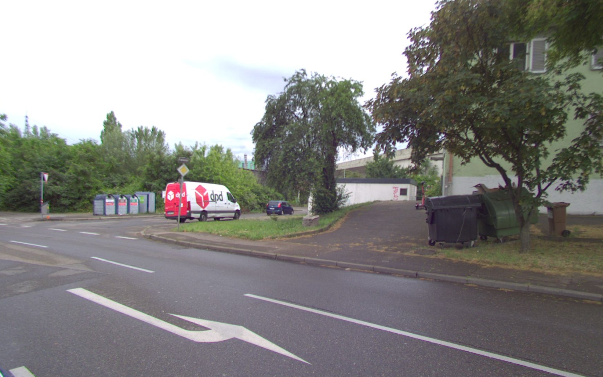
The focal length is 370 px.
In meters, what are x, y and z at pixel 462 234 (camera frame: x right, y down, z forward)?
(4.34, 1.21, 9.94)

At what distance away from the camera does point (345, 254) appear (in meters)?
10.1

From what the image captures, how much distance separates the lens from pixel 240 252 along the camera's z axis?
1107 centimetres

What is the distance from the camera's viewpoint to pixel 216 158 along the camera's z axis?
40.5m

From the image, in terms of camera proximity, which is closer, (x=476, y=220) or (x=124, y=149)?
(x=476, y=220)

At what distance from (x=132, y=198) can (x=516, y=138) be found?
29.4 m

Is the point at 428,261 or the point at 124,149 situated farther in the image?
the point at 124,149

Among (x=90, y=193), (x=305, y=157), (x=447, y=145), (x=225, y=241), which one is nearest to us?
(x=447, y=145)

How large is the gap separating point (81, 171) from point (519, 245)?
36189 mm

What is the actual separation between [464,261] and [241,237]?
305 inches

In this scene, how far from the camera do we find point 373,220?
592 inches

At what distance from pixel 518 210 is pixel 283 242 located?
6.82m

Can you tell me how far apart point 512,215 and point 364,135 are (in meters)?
7.80

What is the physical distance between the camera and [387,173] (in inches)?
1820

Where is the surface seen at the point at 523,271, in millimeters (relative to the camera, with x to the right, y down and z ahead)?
(4512, 1647, 7510)

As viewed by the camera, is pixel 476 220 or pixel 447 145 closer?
pixel 476 220

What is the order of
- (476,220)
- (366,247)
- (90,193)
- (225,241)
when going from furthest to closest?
1. (90,193)
2. (225,241)
3. (366,247)
4. (476,220)

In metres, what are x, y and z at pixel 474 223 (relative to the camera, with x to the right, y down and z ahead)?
(4.64, 0.92, 9.91)

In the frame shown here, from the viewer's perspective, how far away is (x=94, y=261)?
29.9 feet

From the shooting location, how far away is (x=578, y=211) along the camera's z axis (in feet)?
47.2

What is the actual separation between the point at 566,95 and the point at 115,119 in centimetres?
5856

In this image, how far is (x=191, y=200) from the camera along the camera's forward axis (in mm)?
22611

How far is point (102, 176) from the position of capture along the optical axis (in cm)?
3789
